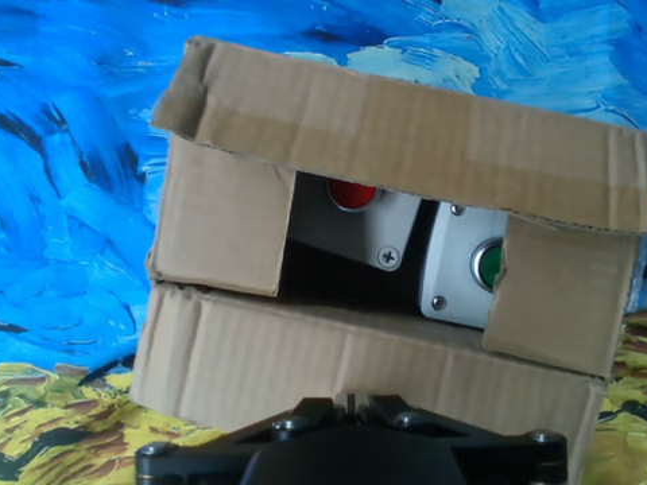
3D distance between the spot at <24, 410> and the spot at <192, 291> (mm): 219
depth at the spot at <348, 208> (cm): 31.2
